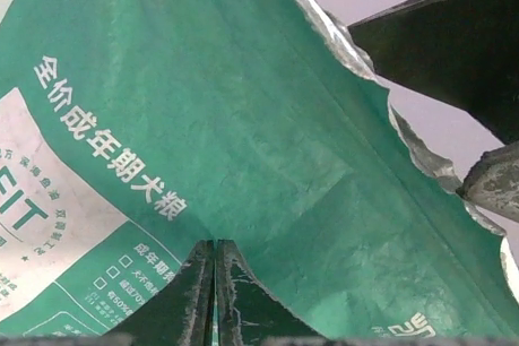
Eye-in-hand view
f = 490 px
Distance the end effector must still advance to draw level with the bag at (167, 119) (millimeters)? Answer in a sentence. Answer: The bag at (167, 119) lies ahead of the gripper tips, along the gripper axis, by 18 mm.
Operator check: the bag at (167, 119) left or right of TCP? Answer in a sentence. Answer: Relative to the gripper, the bag at (167, 119) is on the left.
